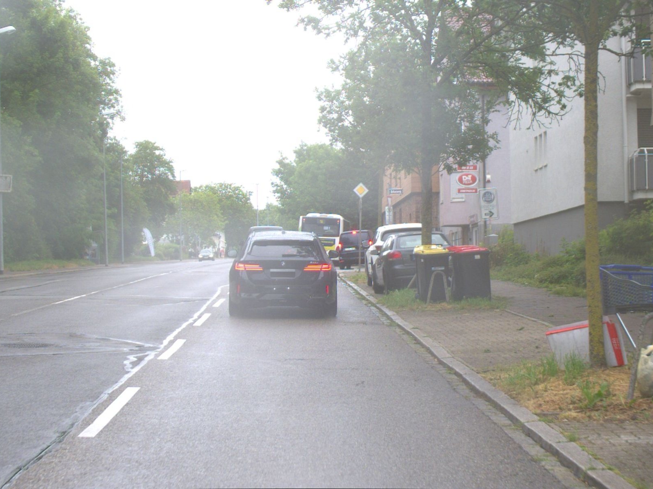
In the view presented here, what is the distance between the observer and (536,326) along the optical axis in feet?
69.0

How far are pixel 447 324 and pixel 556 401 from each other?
10403mm

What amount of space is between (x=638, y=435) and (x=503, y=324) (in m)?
11.5

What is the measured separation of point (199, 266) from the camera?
23320 millimetres

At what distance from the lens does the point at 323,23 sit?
27951 mm

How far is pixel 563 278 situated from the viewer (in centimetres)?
3319

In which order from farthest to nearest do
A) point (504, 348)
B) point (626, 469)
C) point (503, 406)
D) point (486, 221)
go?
point (486, 221) > point (504, 348) > point (503, 406) > point (626, 469)

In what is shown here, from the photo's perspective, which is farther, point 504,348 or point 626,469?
point 504,348

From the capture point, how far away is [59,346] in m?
18.0

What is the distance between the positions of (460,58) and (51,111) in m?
49.4

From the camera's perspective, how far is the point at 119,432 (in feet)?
34.7

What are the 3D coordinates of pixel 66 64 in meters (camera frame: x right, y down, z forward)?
(-13.94, -9.62, 74.67)

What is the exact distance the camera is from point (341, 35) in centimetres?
2799

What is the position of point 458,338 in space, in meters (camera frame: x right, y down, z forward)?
(1.84, 1.31, 19.53)

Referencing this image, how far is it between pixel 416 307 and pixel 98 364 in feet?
35.5

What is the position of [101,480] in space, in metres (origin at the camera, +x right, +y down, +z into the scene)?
(-1.37, 1.42, 8.47)

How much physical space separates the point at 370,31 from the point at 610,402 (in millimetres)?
17404

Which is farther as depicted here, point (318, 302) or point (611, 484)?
point (318, 302)

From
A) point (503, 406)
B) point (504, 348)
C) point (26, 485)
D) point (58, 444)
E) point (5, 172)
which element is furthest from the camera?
point (5, 172)

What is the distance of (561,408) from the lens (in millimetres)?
11424

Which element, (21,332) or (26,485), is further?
(21,332)

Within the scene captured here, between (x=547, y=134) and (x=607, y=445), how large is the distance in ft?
108

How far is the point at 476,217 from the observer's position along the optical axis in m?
66.6
